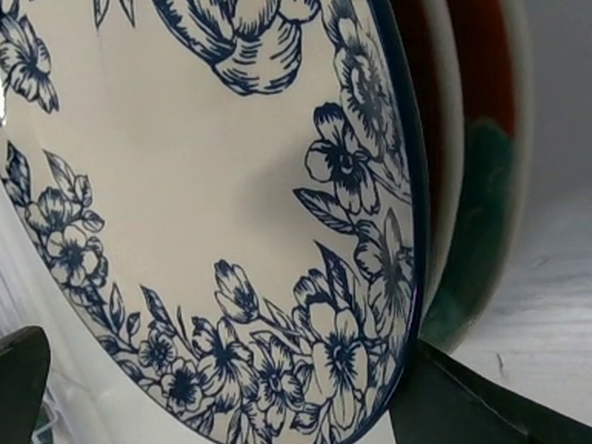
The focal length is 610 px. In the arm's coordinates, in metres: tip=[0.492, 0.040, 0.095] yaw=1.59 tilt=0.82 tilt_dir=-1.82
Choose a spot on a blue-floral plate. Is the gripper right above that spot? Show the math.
Blue-floral plate: at (197, 115)
Going straight down, the gripper lands at: (315, 272)
Error right in the image ≈ -0.052 m
Error up in the image ≈ 0.029 m
Image right, in the arm's axes = (cos(yaw), sin(yaw)) = (cos(1.59), sin(1.59)) = (-0.019, 1.000)
Image up, in the arm's axes = (-sin(yaw), cos(yaw)) = (-1.000, -0.019)
Move = error right × image right + error up × image up = -0.052 × (-0.019, 1.000) + 0.029 × (-1.000, -0.019) = (-0.028, -0.053) m
New position = tip + move = (0.492, 0.040) + (-0.028, -0.053) = (0.464, -0.013) m
Distance to move = √((-0.028)² + (-0.053)²) = 0.060 m
Lined up (within 0.02 m)? 0.060 ≥ 0.02, so no
